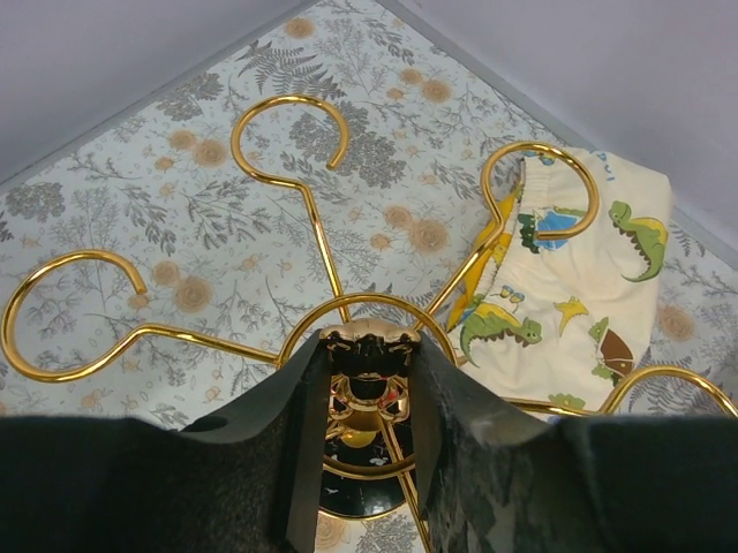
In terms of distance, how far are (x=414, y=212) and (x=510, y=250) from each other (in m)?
0.12

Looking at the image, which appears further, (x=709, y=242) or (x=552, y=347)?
(x=709, y=242)

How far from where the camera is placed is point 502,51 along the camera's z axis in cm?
60.3

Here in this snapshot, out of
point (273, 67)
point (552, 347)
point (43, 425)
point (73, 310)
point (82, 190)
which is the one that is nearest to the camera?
point (43, 425)

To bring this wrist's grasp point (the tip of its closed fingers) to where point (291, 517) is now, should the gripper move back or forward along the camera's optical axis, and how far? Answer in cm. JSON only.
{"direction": "back", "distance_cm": 8.2}

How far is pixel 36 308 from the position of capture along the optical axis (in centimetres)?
45.6

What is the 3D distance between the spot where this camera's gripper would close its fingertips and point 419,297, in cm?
34.1

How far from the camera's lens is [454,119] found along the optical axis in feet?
1.91

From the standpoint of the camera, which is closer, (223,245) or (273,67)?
(223,245)

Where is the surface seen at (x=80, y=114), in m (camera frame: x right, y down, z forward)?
(-0.367, -0.210, 0.559)

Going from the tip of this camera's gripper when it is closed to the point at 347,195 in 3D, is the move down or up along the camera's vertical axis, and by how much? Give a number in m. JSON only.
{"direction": "up", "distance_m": 0.120}

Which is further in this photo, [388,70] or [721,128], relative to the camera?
[388,70]

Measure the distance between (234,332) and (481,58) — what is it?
1.629ft

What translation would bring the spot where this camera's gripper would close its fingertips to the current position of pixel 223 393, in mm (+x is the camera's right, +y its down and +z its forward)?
(-145, 90, 287)

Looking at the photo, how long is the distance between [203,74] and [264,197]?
0.684 ft

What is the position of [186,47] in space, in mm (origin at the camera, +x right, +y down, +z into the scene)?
(-253, -318, 606)

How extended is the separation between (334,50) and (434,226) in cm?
29.7

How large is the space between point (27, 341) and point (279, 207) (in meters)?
0.29

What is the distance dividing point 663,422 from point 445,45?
0.70 meters

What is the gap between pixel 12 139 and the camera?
0.53m

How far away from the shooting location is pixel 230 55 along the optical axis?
599 mm

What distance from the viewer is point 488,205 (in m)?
0.49

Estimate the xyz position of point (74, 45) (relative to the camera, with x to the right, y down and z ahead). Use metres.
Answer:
(-0.339, -0.269, 0.507)

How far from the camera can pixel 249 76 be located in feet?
1.93

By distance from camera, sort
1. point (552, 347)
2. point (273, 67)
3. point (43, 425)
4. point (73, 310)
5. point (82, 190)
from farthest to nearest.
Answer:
point (273, 67)
point (82, 190)
point (73, 310)
point (552, 347)
point (43, 425)

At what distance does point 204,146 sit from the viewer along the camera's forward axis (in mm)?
541

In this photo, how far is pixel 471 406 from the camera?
3.30 inches
